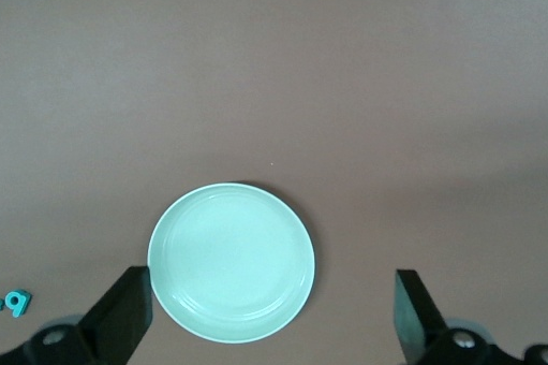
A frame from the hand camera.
- Where's the blue plate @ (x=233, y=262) relative to the claw, left or right?
- Left.
- Suppose you drive the end effector forward by 500 mm. Would you still come up short of the blue plate? Return a boolean.
- False
